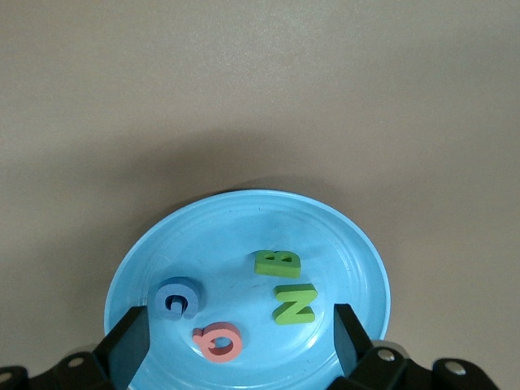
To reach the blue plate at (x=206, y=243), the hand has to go left.
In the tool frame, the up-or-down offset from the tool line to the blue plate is 2.1 cm up.
